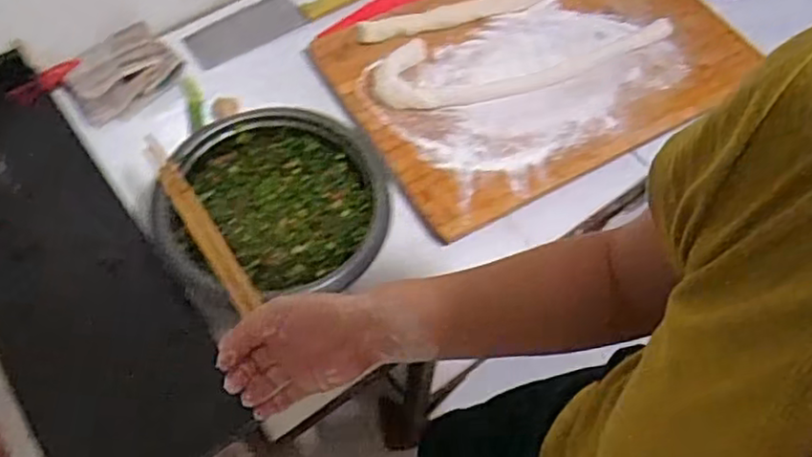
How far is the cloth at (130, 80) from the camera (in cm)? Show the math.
Endpoints: (79, 111), (170, 47)
Real size ≈ 15.5 cm
Size in the image = √((170 - 79)² + (111 - 47)²) = 111 px
Focal length ≈ 680 px
Distance from the camera = focal length · real size / size in the image = 680 · 15.5 / 111 = 95.0 cm
